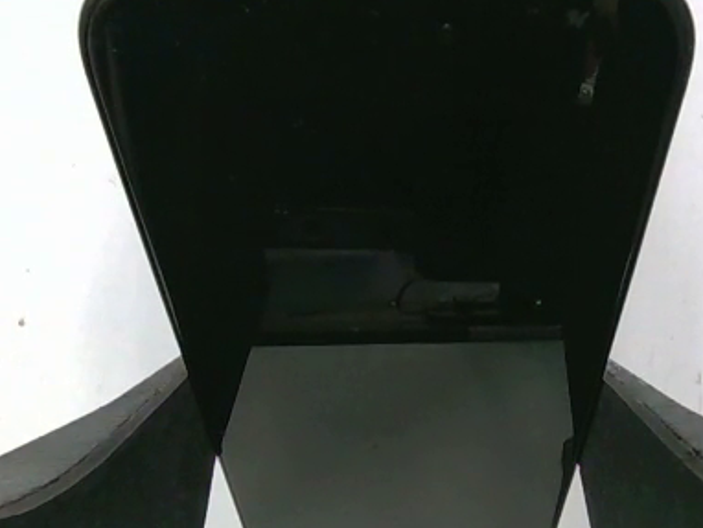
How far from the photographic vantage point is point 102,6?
79 millimetres

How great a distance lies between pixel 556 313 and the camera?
10.6 cm

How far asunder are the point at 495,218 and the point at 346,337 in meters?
0.032

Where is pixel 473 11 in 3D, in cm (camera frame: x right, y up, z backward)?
(1.3, 2.6, -7.6)

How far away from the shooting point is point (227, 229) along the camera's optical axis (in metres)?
0.099

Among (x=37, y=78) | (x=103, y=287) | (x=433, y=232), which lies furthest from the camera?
(x=37, y=78)

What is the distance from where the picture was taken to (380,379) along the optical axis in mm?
119

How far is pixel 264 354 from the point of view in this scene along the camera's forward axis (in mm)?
117

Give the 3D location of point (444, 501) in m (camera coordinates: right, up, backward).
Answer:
(0.019, -0.049, -0.146)

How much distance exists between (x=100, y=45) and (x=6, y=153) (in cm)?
20.5

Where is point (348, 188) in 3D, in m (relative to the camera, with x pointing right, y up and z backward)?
(0.000, 0.010, -0.093)

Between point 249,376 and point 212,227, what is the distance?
32mm

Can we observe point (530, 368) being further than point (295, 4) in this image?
Yes

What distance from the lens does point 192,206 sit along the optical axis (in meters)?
0.097

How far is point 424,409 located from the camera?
12.4 cm

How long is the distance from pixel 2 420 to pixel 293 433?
151 mm

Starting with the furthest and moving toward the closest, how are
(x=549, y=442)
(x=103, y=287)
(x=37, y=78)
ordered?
(x=37, y=78) → (x=103, y=287) → (x=549, y=442)

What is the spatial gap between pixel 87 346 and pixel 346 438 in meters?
0.141

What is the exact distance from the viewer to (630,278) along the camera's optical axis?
0.102 meters

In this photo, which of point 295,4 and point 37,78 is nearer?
point 295,4

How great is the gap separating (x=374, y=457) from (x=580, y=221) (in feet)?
0.212

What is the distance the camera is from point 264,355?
0.117 metres

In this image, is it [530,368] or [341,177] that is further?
[530,368]
